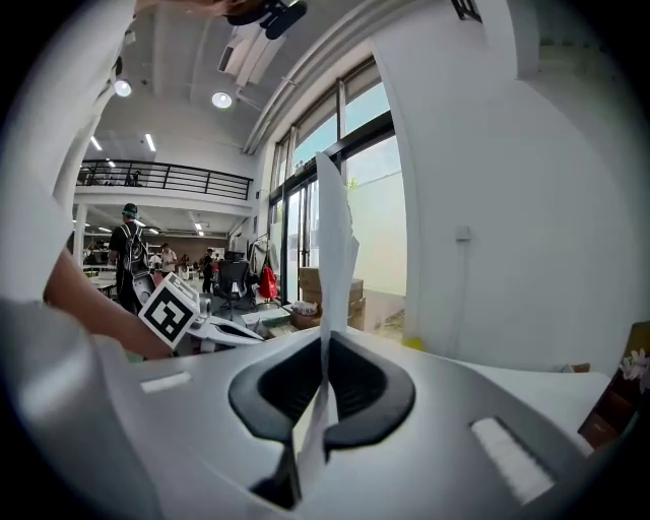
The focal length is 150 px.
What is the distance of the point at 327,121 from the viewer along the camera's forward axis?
2.240 meters

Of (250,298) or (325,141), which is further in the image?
(250,298)

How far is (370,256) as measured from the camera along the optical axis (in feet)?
5.321

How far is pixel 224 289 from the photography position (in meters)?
2.206

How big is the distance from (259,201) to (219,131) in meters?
2.902

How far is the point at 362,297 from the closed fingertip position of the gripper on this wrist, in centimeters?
138.5

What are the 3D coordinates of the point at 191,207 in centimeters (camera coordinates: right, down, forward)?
(-413.0, -147.7, 365.9)

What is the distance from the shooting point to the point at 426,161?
0.884 meters

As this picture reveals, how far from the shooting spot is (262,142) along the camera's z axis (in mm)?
4038

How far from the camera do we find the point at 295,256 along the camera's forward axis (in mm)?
2841

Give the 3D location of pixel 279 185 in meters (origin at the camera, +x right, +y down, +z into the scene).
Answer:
(-1.154, -1.735, 3.476)

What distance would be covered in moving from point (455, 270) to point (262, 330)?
4.287 feet

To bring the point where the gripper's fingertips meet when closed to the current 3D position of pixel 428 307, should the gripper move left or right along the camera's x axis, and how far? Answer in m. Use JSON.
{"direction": "right", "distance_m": 0.679}

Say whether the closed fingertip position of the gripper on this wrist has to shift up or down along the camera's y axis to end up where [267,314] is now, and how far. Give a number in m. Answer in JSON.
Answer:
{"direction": "down", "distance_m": 0.385}

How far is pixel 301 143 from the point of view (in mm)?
2952

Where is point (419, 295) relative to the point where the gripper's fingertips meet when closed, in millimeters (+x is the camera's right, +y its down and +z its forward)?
(637, 211, 823)

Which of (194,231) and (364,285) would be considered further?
(194,231)

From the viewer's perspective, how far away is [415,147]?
0.927 metres

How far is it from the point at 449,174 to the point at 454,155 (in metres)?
0.142

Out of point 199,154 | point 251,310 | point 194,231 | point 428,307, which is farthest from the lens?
point 194,231

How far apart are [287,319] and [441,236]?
3.986 feet

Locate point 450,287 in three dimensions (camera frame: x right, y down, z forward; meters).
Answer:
(0.764, 0.198, 0.788)

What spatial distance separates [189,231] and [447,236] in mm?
7661

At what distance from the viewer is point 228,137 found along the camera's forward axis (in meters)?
3.667

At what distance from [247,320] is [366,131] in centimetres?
226.9

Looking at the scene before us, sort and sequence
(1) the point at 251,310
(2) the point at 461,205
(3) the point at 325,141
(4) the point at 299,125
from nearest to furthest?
(2) the point at 461,205, (3) the point at 325,141, (1) the point at 251,310, (4) the point at 299,125

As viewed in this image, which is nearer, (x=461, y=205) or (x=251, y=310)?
(x=461, y=205)
